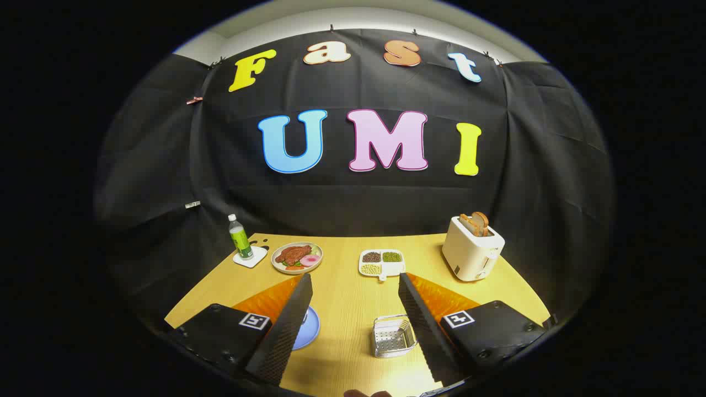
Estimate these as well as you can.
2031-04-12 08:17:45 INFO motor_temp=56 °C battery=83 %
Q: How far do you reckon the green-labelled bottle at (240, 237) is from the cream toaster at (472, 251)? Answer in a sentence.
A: The vector from the green-labelled bottle at (240, 237) to the cream toaster at (472, 251) has a length of 80.7 cm.
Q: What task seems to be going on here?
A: Handling food and dishes on a table
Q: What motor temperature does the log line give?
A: The log line gives a motor temperature of 56 °C.
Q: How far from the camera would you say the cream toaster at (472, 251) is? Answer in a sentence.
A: From where the picture was taken, the cream toaster at (472, 251) is about 41.6 cm away.
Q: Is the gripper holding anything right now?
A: No, the gripper's jaws are open and nothing is between them.
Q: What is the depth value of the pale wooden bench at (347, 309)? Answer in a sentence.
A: The camera is separated from the pale wooden bench at (347, 309) by 41.1 cm.
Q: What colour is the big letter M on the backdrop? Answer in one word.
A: Pink
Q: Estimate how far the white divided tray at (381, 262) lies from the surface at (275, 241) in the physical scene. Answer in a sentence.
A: Taking depth into account, the surface at (275, 241) and the white divided tray at (381, 262) are 54.3 cm apart.
